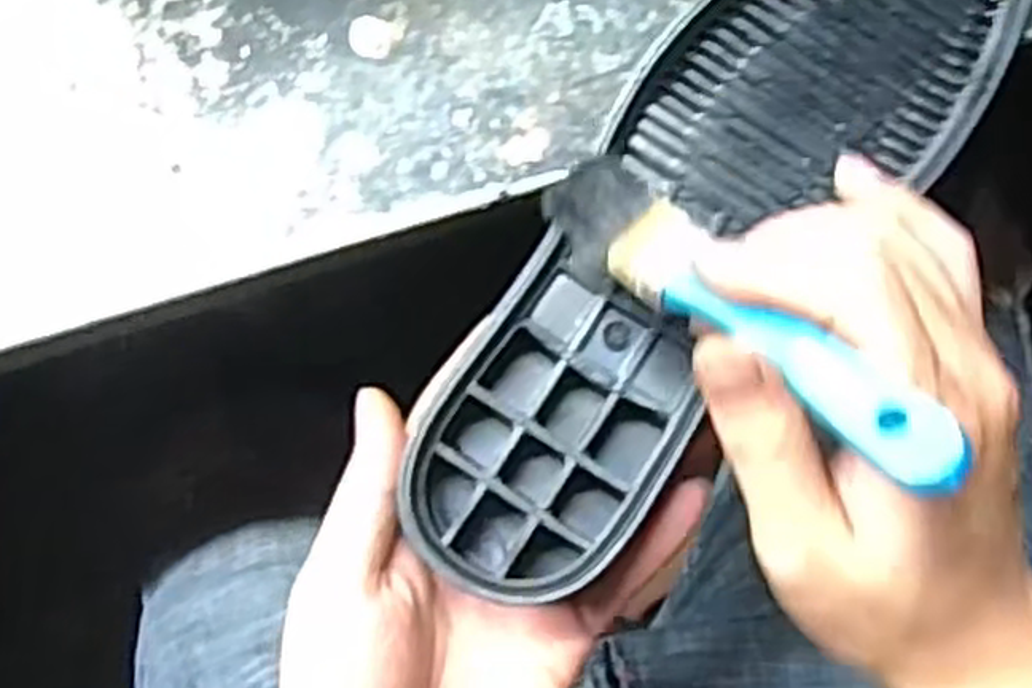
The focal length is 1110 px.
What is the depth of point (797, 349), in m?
0.299
